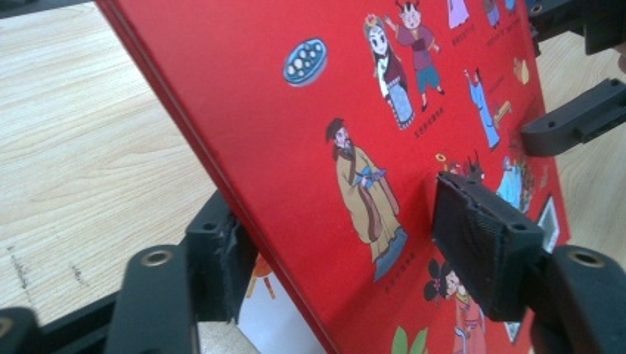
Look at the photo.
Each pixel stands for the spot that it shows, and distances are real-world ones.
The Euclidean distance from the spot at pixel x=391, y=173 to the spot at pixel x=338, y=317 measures 4 centimeters.
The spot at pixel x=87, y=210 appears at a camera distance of 20 centimeters.
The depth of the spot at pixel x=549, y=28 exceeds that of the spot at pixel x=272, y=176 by 12 centimeters.
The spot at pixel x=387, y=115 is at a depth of 9 centimeters.
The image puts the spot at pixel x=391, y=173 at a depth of 9 centimeters.
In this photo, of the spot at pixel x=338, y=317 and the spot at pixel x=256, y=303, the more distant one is the spot at pixel x=256, y=303.
